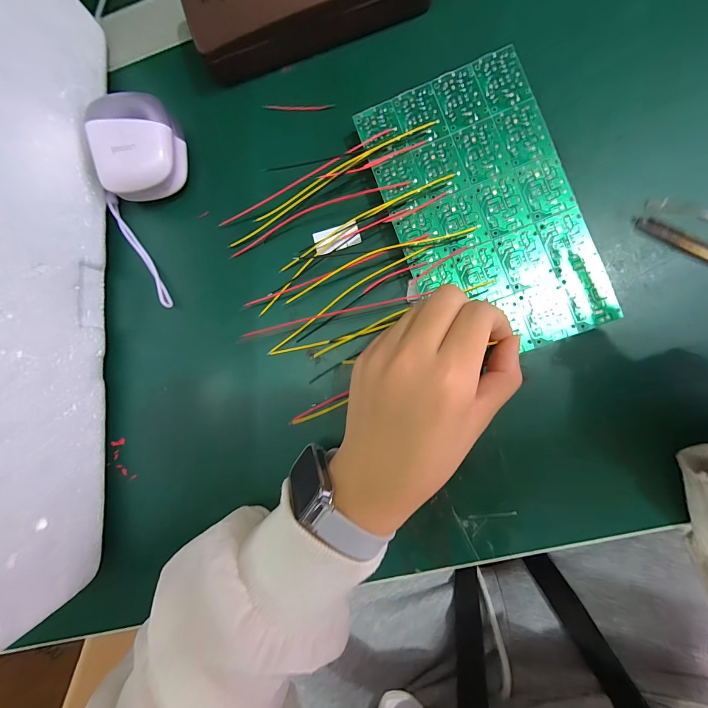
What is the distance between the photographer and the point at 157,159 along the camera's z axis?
21.2 centimetres

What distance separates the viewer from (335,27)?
0.208m

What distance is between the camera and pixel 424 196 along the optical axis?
205 mm

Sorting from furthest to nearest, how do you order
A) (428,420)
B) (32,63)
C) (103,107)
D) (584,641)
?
(584,641), (103,107), (32,63), (428,420)

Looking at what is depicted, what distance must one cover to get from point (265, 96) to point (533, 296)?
221 mm

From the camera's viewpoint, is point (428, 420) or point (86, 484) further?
point (86, 484)

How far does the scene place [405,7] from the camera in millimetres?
209

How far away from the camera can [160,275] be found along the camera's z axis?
0.784 feet

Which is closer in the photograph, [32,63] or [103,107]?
[32,63]

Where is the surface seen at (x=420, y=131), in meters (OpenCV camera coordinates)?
(0.041, -0.137, 0.206)

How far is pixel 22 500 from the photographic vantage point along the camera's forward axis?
0.183 metres

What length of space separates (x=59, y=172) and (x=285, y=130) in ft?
0.462

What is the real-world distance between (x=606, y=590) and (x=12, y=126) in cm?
54.2

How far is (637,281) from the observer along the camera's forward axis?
203 millimetres

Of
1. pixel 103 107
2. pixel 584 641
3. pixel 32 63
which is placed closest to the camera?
pixel 32 63

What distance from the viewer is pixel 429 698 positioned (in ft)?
0.951

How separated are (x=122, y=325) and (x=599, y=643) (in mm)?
467

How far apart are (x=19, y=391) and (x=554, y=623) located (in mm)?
444

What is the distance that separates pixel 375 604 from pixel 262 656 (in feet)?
0.699

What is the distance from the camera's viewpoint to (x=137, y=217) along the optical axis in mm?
242

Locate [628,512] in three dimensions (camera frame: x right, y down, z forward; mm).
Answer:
(166, 96, 201)

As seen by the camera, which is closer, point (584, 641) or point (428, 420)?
point (428, 420)

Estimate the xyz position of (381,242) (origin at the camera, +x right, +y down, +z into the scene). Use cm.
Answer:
(1.8, -7.5, 22.2)
